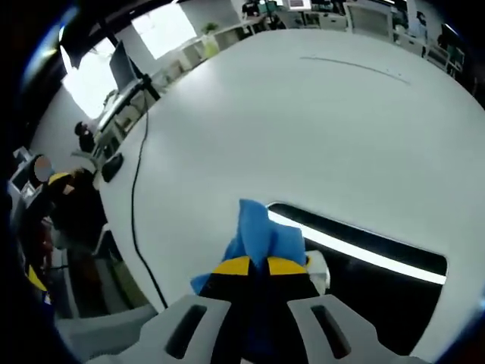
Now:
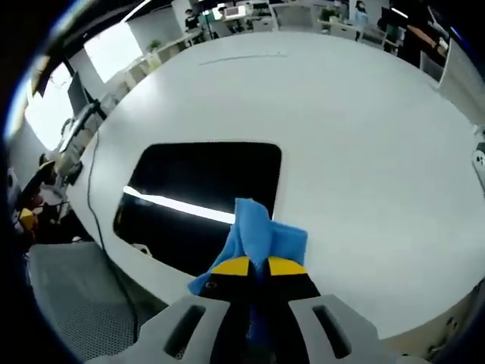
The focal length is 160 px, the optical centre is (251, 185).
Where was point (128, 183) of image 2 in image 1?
hidden
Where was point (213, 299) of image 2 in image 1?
on the gripper
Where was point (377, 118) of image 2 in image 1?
out of view
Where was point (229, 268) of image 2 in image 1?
on the gripper
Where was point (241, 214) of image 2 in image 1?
moved
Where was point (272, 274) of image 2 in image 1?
on the gripper
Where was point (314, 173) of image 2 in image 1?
out of view
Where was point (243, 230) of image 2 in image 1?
moved
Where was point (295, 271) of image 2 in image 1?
on the gripper
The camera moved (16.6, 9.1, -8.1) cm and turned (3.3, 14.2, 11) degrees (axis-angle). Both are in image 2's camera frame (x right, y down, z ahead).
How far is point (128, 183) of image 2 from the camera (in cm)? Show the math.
Same point in image 1: hidden, so can't triangulate
Estimated depth: about 20.1 cm
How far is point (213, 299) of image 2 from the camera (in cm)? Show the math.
Same point in image 1: it moves with the camera, so can't triangulate
Estimated depth: about 5.7 cm
